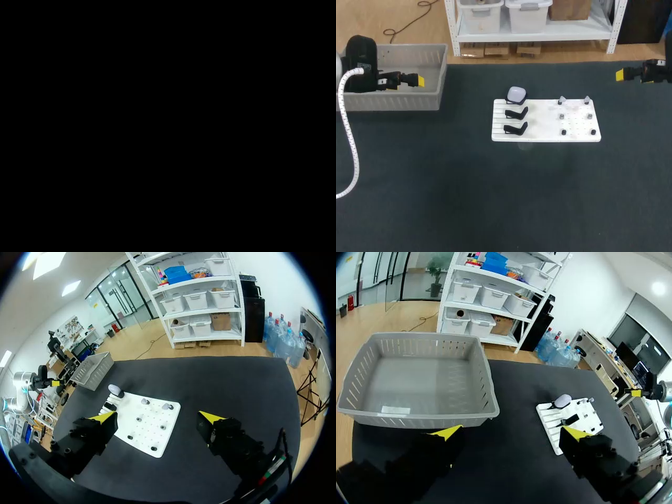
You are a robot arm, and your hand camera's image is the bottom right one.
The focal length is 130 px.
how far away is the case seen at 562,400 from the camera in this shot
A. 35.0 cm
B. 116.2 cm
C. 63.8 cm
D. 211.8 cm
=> A. 35.0 cm
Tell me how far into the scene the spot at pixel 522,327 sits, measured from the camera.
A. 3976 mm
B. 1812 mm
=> B. 1812 mm
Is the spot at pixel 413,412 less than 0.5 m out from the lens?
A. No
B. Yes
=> B. Yes
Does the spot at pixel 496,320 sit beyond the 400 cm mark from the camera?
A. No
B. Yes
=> A. No
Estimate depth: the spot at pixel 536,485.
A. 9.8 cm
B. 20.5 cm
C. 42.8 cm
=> B. 20.5 cm
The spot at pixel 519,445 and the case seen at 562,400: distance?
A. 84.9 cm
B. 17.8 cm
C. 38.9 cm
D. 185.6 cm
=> B. 17.8 cm
